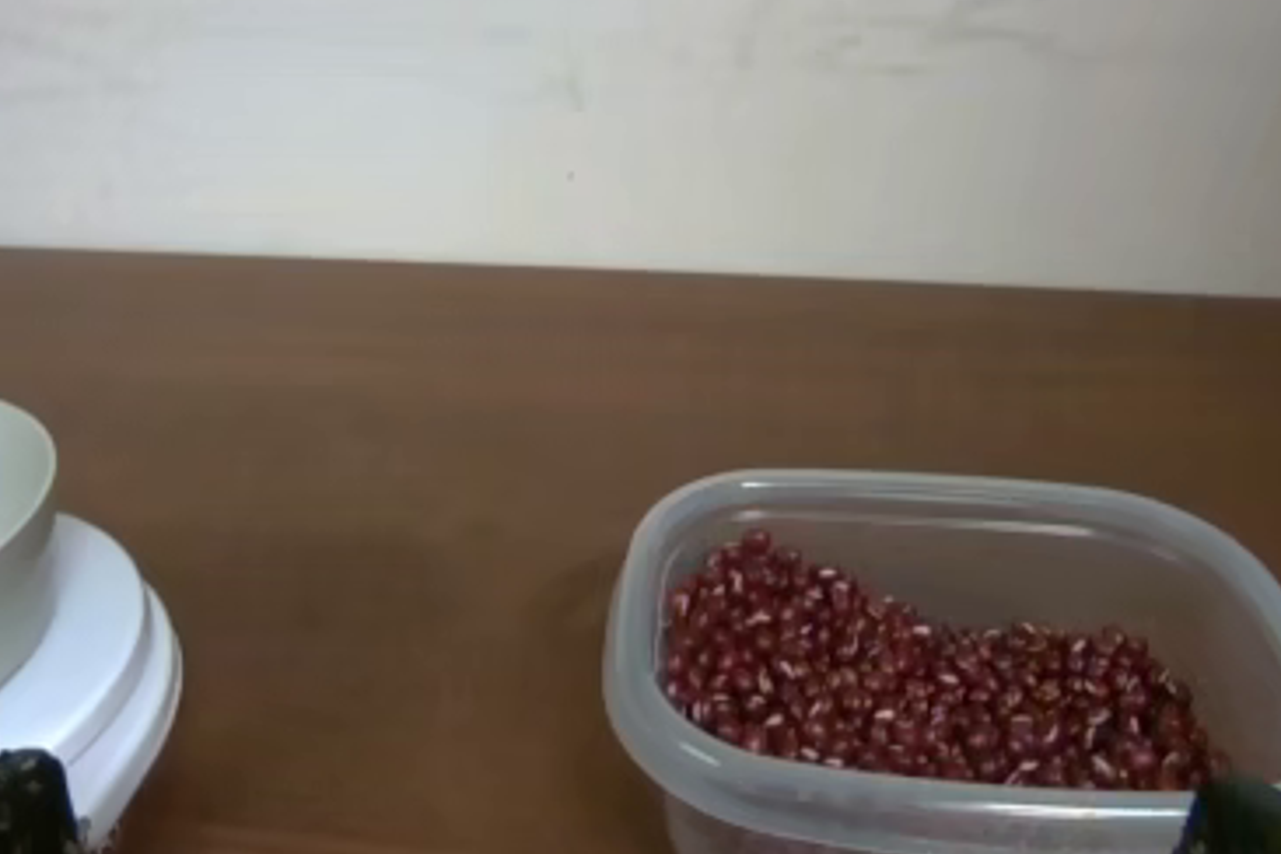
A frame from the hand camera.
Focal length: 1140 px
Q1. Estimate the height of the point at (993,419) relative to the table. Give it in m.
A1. ~0.000 metres

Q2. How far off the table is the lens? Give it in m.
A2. ~0.250 metres

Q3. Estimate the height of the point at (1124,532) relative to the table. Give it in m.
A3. ~0.071 metres

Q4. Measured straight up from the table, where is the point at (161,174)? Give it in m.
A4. ~0.045 metres

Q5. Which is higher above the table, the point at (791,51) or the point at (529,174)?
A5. the point at (791,51)

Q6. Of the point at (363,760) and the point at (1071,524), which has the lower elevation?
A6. the point at (363,760)

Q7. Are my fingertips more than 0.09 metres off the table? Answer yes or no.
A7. yes

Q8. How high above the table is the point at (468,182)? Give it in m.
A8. ~0.047 metres

